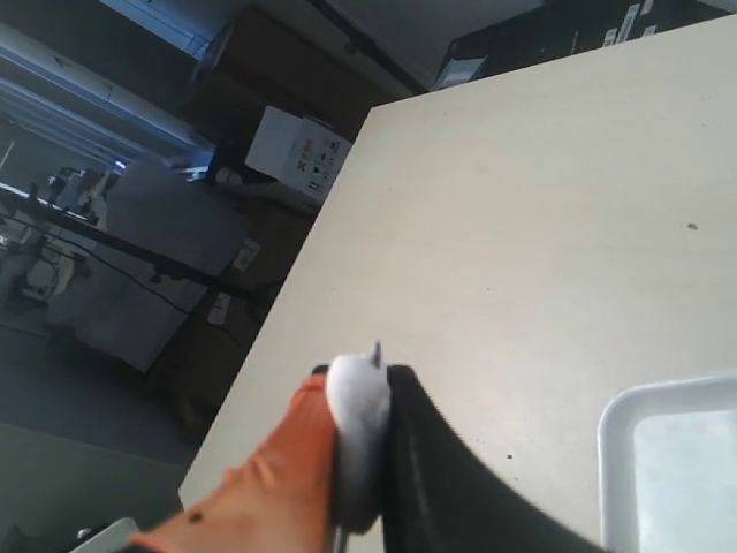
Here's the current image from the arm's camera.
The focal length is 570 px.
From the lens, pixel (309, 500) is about 69 millimetres away.
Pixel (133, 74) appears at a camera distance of 2263 millimetres.
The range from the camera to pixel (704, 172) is 401 millimetres.
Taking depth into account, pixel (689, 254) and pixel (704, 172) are 63 millimetres apart.
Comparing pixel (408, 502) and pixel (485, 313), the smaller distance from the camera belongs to pixel (408, 502).
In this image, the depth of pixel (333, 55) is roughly 1824 millimetres.
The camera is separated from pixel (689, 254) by 384 millimetres.
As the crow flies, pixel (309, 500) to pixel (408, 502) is 12 millimetres.
